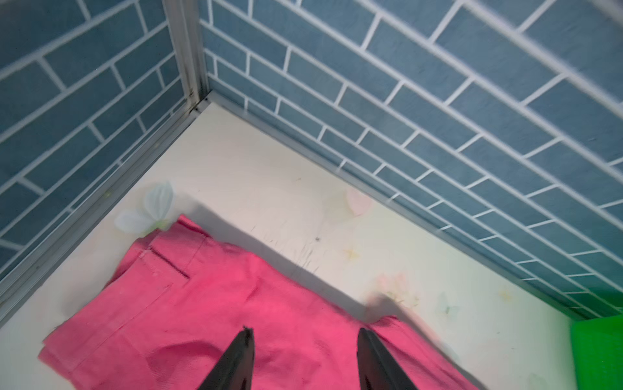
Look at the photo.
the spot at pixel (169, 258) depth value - 283 mm
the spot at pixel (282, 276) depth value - 313 mm
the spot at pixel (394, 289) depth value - 365 mm
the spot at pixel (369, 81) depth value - 298 mm
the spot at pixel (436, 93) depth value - 276 mm
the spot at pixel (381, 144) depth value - 366 mm
